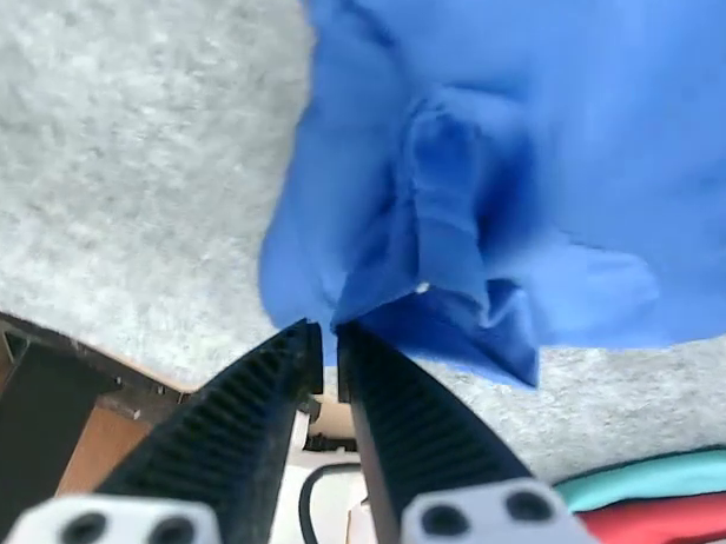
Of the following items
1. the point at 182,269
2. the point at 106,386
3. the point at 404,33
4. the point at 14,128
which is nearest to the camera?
the point at 404,33

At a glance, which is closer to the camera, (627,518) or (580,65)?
(580,65)

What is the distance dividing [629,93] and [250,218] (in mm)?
101

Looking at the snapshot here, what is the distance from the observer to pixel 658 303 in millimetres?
164

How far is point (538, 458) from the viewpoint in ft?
0.86

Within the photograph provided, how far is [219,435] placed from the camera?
0.09 m

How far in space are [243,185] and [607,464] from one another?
0.724 feet

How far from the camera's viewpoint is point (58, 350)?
21.8 centimetres

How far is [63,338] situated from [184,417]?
5.79 inches

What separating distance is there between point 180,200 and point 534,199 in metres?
0.10

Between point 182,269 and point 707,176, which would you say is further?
point 182,269

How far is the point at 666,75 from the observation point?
0.368ft

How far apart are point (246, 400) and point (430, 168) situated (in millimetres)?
69

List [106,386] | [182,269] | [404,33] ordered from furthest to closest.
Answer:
[106,386] → [182,269] → [404,33]

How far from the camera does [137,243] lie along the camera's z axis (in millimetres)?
168

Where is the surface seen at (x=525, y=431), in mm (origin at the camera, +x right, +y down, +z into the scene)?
(72, 71, 243)

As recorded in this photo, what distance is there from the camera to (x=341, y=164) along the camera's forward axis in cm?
13.6

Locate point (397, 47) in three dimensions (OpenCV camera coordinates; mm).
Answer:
(7, -47, 112)

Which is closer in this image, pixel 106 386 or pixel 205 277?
pixel 205 277

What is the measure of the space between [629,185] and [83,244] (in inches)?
6.32

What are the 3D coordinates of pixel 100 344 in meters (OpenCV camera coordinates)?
(-0.106, 0.029, 0.217)

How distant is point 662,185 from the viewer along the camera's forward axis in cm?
13.2

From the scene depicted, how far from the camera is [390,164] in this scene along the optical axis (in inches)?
5.24
